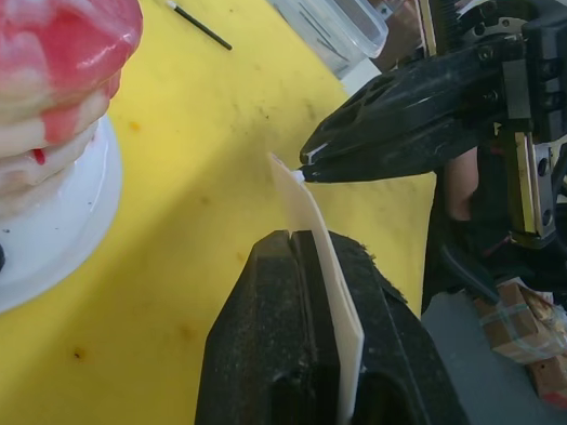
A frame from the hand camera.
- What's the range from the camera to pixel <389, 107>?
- Roughly 11.3 centimetres.
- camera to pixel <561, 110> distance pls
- Roughly 12.6 centimetres.
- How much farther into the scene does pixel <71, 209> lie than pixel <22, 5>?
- Roughly 4.5 centimetres.
